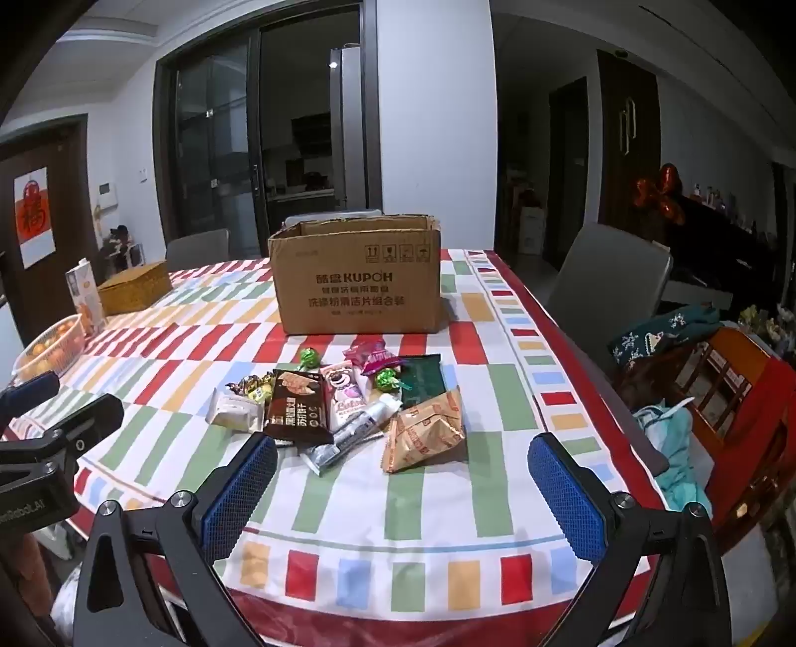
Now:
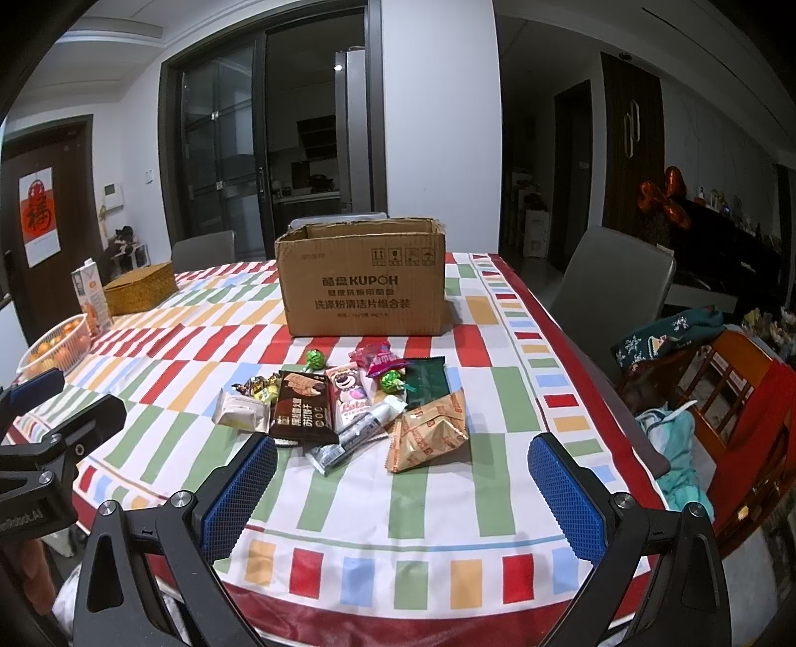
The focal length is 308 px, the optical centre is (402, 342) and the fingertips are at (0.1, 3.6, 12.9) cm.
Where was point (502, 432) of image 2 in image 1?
[499, 431]
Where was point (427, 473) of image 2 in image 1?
[423, 472]
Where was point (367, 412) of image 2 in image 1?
[362, 411]
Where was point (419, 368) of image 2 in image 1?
[414, 366]
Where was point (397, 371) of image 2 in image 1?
[392, 369]
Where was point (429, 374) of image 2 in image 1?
[424, 371]
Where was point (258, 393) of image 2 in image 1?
[252, 392]
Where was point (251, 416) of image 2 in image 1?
[245, 416]
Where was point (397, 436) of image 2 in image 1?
[393, 435]
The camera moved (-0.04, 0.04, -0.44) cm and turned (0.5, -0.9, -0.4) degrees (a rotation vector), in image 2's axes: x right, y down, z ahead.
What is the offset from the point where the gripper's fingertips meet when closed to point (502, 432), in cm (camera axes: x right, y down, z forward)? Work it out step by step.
Match in image 1: (499, 431)
Lens distortion: small
Corrected for the turn = (499, 431) rotated by (-0.5, 0.9, 0.4) degrees = (504, 435)
Shift in y = 435 - 432 = 3 px, too small to triangulate
Estimated depth: about 28.4 cm
Right of the camera: about 9.9 cm
Down from the camera: about 8.9 cm
Offset = (right, down, depth) - fingertips = (9.9, 8.9, 28.4) - (0.1, 3.6, 12.9) = (9.8, 5.3, 15.5) cm
Between the fingers? no
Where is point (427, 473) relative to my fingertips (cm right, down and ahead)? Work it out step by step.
Match in image 1: (423, 472)
Lens distortion: small
Corrected for the turn = (423, 472) rotated by (-0.5, 0.9, 0.4) degrees = (427, 475)
Shift in y = 475 - 473 = 2 px, too small to triangulate
Estimated depth: about 24.8 cm
Right of the camera: about 2.1 cm
Down from the camera: about 11.2 cm
Offset = (right, down, depth) - fingertips = (2.1, 11.2, 24.8) - (0.1, 3.6, 12.9) = (2.0, 7.6, 11.9) cm
Between the fingers? no
